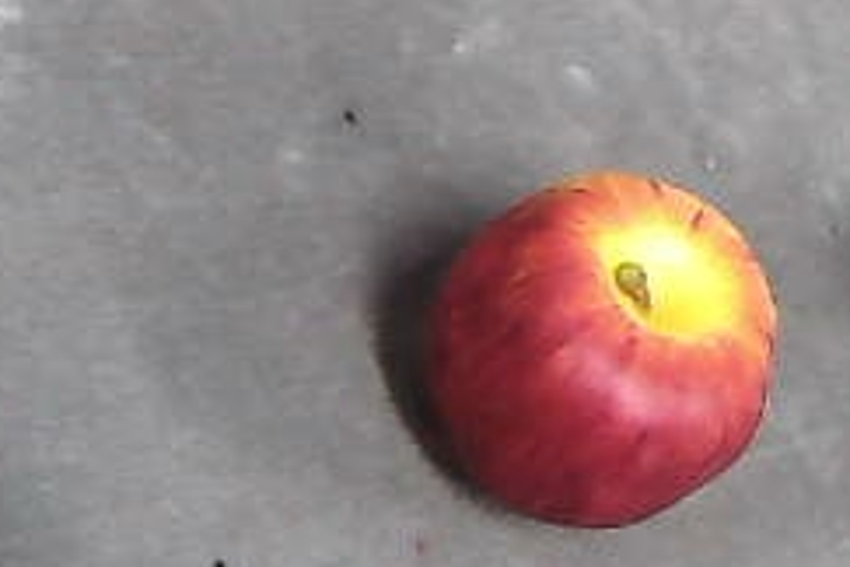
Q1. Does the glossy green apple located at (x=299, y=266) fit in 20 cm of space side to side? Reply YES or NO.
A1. No glossy green apple visible.

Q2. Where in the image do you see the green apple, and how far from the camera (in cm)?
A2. Not found.

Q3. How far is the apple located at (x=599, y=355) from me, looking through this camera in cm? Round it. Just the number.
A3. 32

